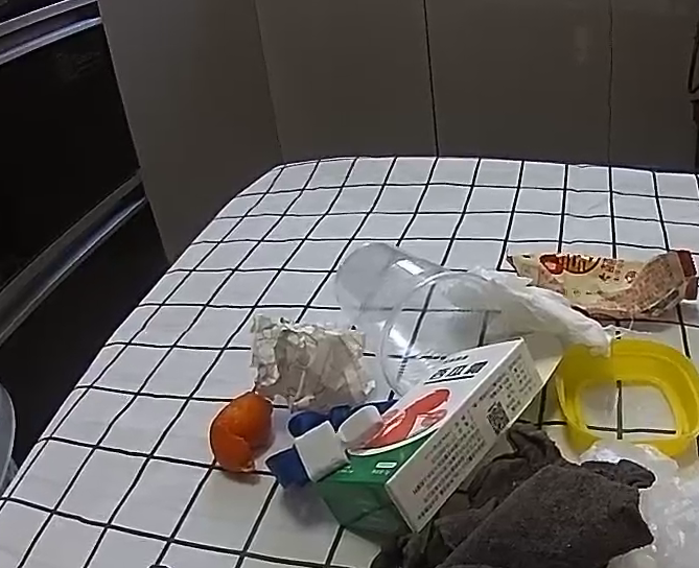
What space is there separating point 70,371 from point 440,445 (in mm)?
715

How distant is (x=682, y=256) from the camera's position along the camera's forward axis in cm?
33.8

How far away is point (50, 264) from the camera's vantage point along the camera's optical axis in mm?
784

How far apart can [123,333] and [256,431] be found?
18.3 cm

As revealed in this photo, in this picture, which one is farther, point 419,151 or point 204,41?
point 419,151

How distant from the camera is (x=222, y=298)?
459 millimetres

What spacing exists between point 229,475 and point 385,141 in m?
1.15

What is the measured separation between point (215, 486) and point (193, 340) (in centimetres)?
13.8

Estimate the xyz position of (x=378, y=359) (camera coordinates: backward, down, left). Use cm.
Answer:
(-36.3, 4.3, -1.7)

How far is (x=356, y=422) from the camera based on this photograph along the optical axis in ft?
0.86

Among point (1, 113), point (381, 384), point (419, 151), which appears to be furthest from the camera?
point (419, 151)

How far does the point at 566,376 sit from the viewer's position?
0.987ft

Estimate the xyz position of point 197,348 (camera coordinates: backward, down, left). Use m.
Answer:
(-0.409, 0.039, 0.098)

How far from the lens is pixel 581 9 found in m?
1.10

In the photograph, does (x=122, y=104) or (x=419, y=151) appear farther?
(x=419, y=151)

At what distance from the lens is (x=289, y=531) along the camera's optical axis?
0.872 feet

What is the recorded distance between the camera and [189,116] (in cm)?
108.9

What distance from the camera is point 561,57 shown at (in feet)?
3.81

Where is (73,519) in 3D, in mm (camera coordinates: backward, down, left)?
(-294, 112, 146)

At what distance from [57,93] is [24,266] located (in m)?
0.23

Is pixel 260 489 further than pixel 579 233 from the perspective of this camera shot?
No

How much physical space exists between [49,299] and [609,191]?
67.2 centimetres

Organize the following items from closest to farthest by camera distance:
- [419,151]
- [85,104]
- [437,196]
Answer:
[437,196]
[85,104]
[419,151]
